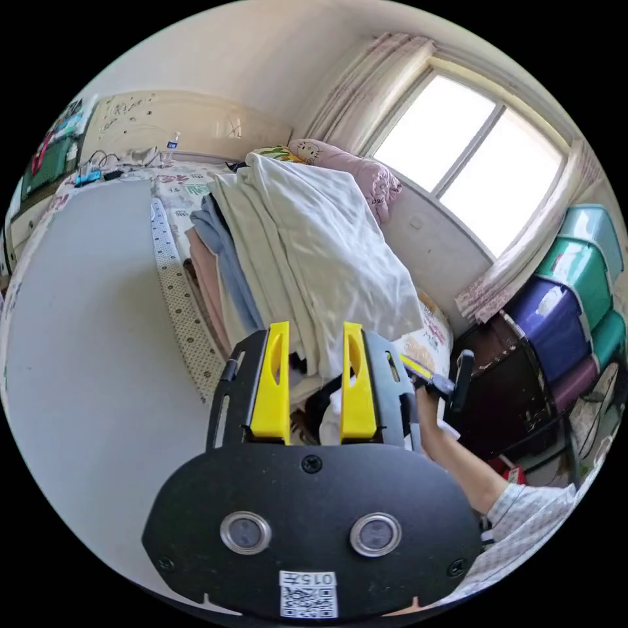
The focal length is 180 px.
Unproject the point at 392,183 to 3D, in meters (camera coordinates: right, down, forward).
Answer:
(0.648, -1.135, 1.208)

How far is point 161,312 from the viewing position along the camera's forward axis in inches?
11.04

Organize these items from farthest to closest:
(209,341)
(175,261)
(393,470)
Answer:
(175,261)
(209,341)
(393,470)

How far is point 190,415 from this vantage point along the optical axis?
204mm

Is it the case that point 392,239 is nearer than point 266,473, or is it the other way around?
point 266,473

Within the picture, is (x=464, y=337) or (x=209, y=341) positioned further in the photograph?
(x=464, y=337)

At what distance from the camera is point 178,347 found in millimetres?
263

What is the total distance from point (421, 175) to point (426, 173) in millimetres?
66

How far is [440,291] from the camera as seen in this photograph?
1.517 meters

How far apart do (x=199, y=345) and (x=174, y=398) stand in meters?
0.112

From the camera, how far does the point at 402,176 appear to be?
1.485 metres

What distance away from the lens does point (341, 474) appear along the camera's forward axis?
4.2 cm

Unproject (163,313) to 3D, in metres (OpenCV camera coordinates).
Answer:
(-0.295, -0.010, 0.282)

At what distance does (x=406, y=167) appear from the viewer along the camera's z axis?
1483 millimetres

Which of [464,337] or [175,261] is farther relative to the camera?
[464,337]

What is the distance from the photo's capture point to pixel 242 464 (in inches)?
1.72

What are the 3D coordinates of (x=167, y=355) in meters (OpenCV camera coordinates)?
(-0.239, 0.059, 0.235)

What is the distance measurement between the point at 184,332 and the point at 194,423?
6.70 inches

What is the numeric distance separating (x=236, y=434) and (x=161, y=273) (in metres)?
0.466

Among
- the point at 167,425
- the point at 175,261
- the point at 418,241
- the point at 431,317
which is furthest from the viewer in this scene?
the point at 418,241

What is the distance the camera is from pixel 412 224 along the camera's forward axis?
150.1 centimetres

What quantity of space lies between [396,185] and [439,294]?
1083mm

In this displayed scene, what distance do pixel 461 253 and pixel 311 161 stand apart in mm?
1586
